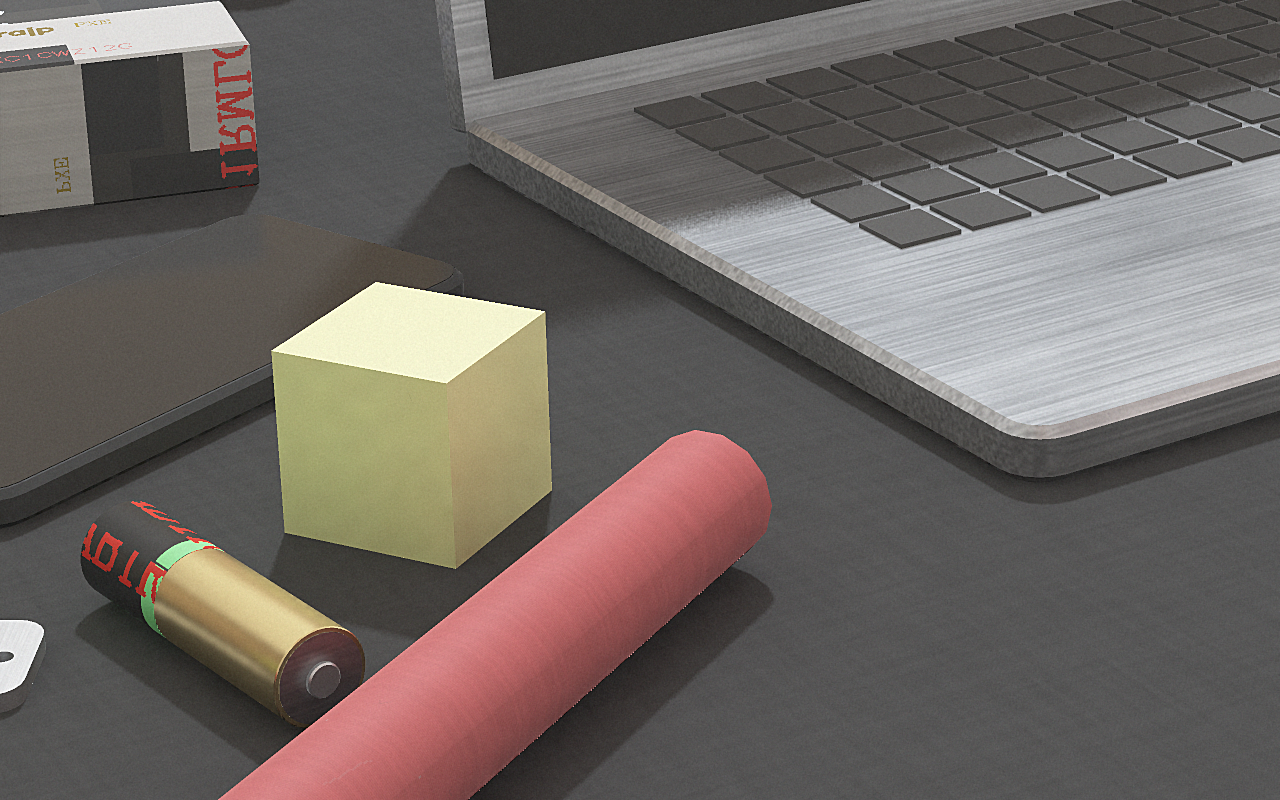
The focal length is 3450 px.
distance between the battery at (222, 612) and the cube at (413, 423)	5.9 cm.
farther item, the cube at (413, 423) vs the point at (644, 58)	The point at (644, 58).
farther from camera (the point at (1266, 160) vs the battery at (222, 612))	The point at (1266, 160).
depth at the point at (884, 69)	85.1 cm.
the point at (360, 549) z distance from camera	64.1 cm.
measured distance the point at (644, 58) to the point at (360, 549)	24.1 cm.
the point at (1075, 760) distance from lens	56.3 cm.
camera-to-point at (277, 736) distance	57.6 cm.
